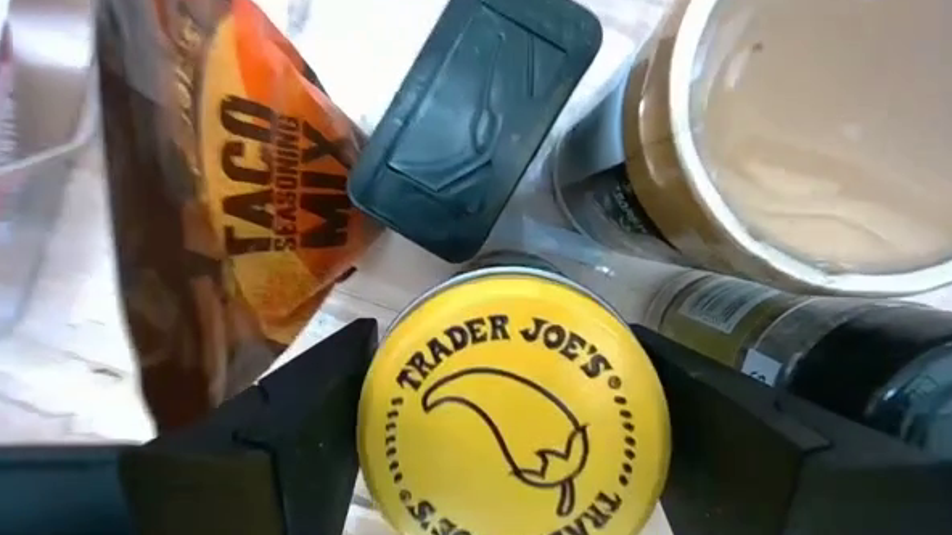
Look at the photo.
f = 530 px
In the eye-in-hand camera, the up/down gap between the gripper's aim and the wide open-mouthed jar at [820, 124] is 4.7 cm up.
The yellow-lidded jar at [517, 418] sits 3.5 cm from the gripper's fingertips.
Along the tool axis, the taco mix pouch sits beyond the tool tip by 0.9 cm.
Pointing the TCP at the taco mix pouch means moving it in the image up.
The lateral offset of the dark-capped bottle from the gripper fingertips is 6.1 cm to the right.
Measured left/right from the fingertips, the wide open-mouthed jar at [820, 124] sits 4.2 cm to the right.
